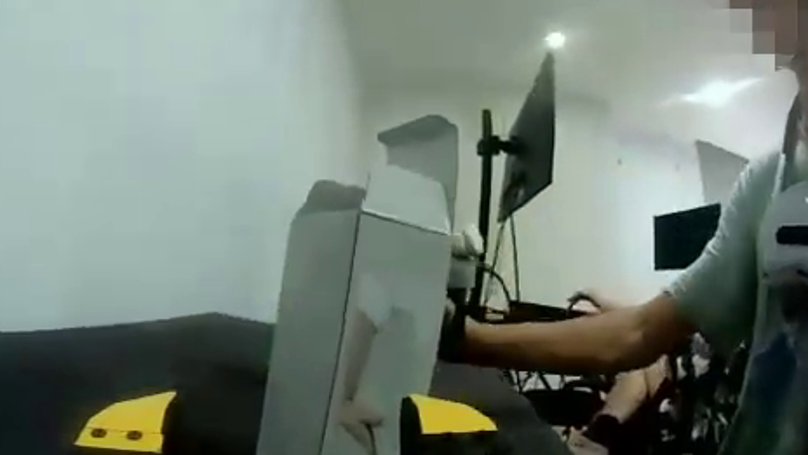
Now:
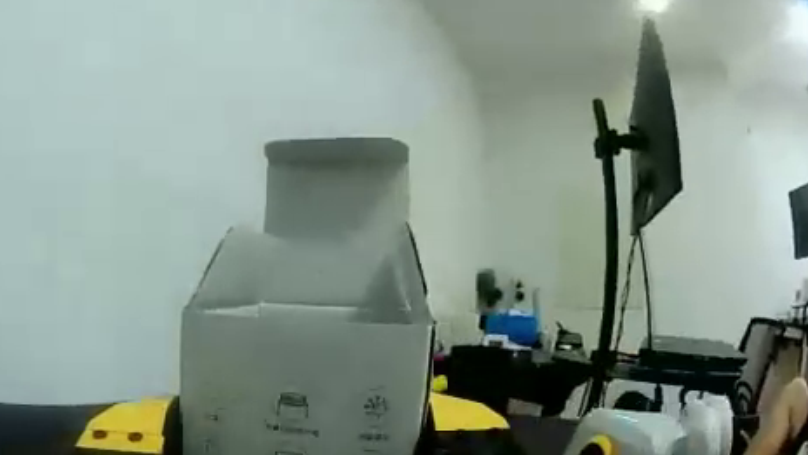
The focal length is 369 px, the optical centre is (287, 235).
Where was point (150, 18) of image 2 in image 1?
out of view
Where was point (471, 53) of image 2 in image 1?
[365, 50]
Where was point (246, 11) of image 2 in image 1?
out of view
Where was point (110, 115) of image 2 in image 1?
[93, 39]
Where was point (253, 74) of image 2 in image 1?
[203, 31]
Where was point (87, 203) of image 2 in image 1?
[60, 118]
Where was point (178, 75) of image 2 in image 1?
[150, 17]
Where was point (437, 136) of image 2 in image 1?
[325, 118]
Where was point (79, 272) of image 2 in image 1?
[43, 188]
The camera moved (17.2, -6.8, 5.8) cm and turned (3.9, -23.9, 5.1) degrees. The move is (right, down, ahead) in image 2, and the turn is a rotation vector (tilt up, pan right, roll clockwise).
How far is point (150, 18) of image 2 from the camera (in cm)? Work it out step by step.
Match in image 1: out of view, so can't triangulate
Estimated depth: about 57.0 cm
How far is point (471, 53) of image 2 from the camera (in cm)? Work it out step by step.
Match in image 1: (365, 50)
Lens distortion: too large to triangulate
Estimated depth: about 192.3 cm
